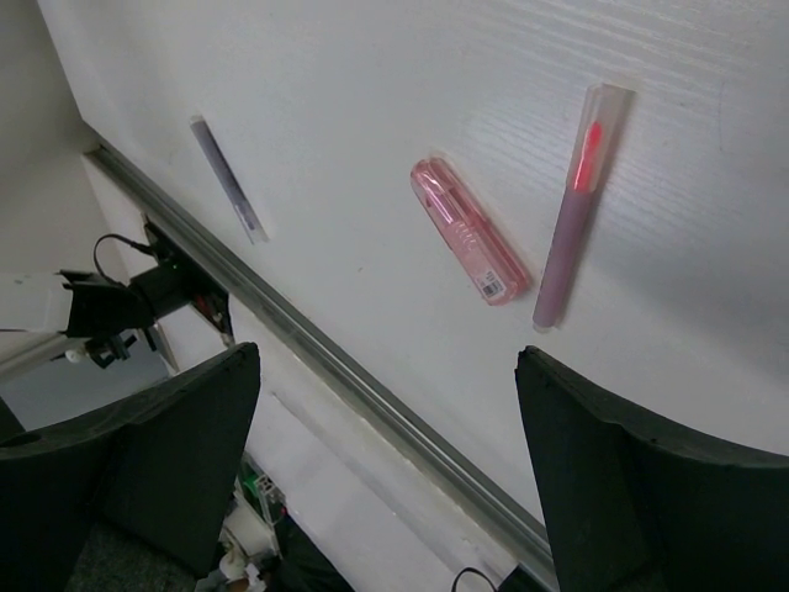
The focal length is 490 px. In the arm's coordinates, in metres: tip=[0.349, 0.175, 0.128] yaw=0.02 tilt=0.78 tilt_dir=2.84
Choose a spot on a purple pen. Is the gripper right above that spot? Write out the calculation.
Purple pen: pixel (607, 101)
Where the gripper would land: (558, 231)
Gap right in the image ≈ 0.007 m
Gap up in the image ≈ 0.055 m
Image right, in the arm's axes = (cos(yaw), sin(yaw)) = (cos(0.02), sin(0.02)) = (1.000, 0.020)
Image up, in the arm's axes = (-sin(yaw), cos(yaw)) = (-0.020, 1.000)
Move = gap right × image right + gap up × image up = 0.007 × (1.000, 0.020) + 0.055 × (-0.020, 1.000) = (0.006, 0.055) m
Goal = tip + move = (0.349, 0.175) + (0.006, 0.055) = (0.355, 0.230) m
Length of the move = √(0.006² + 0.055²) = 0.055 m
Lined up (within 0.02 m)? 0.055 ≥ 0.02, so no
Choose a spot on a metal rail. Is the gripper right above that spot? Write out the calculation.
Metal rail: pixel (483, 500)
Where the gripper would land: (558, 231)
Gap right in the image ≈ -0.022 m
Gap up in the image ≈ -0.266 m
Image right, in the arm's axes = (cos(yaw), sin(yaw)) = (cos(0.02), sin(0.02)) = (1.000, 0.020)
Image up, in the arm's axes = (-sin(yaw), cos(yaw)) = (-0.020, 1.000)
Move = gap right × image right + gap up × image up = -0.022 × (1.000, 0.020) + (-0.266) × (-0.020, 1.000) = (-0.017, -0.266) m
Goal = tip + move = (0.349, 0.175) + (-0.017, -0.266) = (0.332, -0.091) m
Length of the move = √((-0.017)² + (-0.266)²) = 0.267 m
Lined up (within 0.02 m)? 0.267 ≥ 0.02, so no
